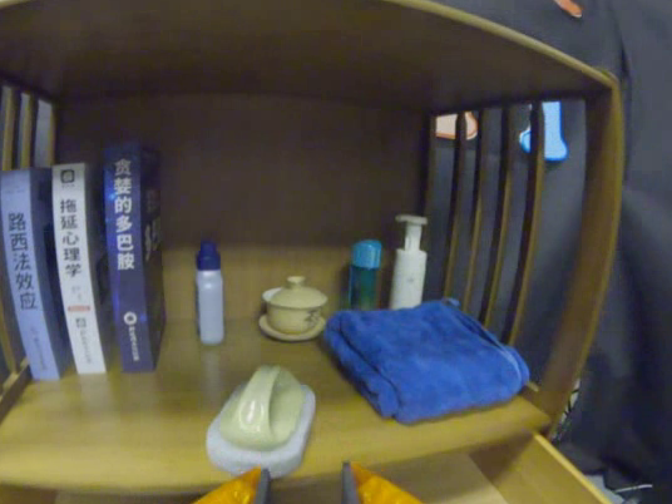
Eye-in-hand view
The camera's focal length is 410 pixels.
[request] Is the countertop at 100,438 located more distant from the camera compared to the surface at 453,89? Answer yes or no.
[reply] No.
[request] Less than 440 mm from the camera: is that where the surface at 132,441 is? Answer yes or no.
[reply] Yes.
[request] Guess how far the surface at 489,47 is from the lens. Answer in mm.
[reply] 281 mm.
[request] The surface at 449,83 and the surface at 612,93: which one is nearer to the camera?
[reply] The surface at 612,93.
